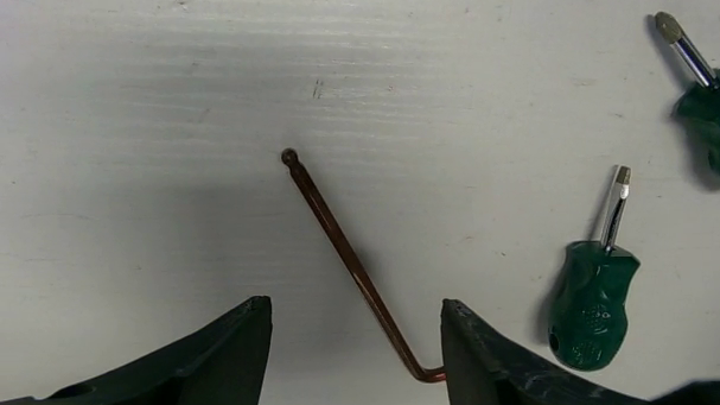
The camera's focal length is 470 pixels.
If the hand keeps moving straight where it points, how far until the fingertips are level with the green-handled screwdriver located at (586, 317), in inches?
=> 1.2
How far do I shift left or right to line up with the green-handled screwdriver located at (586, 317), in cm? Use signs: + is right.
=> 10.3
